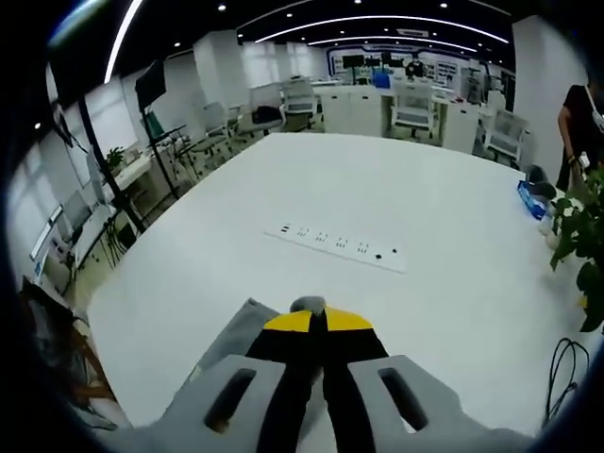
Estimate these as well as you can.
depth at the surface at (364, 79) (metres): 4.1
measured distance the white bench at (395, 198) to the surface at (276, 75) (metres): 5.6
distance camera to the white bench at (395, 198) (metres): 0.5
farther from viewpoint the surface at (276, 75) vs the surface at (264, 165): surface at (276, 75)
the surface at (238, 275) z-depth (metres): 0.4
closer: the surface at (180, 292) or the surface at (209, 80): surface at (180, 292)
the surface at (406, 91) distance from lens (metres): 1.7
